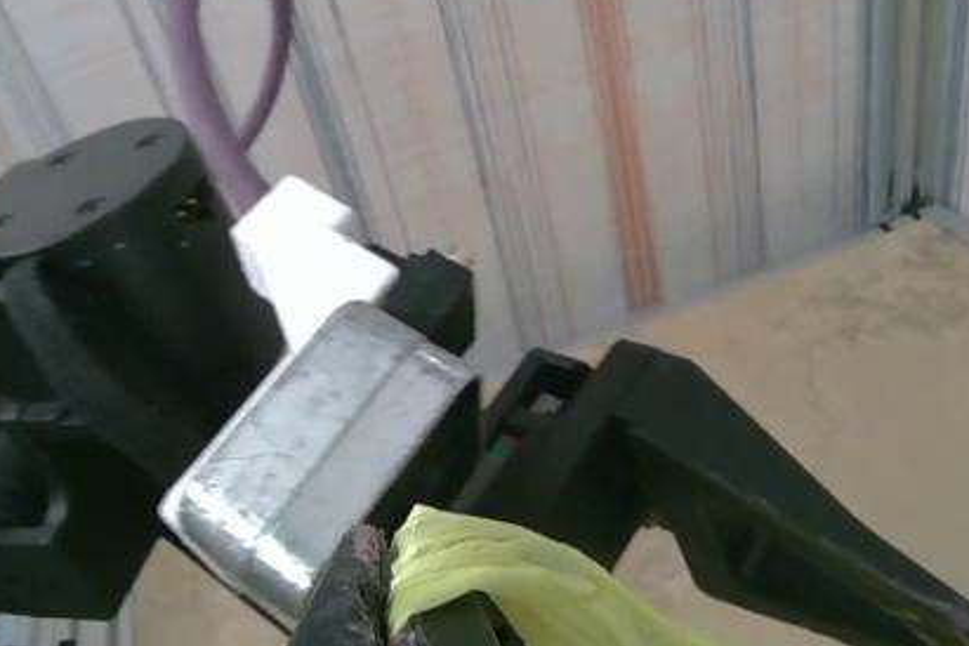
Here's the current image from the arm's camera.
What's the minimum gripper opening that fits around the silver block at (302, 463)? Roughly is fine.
2 centimeters
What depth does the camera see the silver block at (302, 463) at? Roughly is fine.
12 centimeters
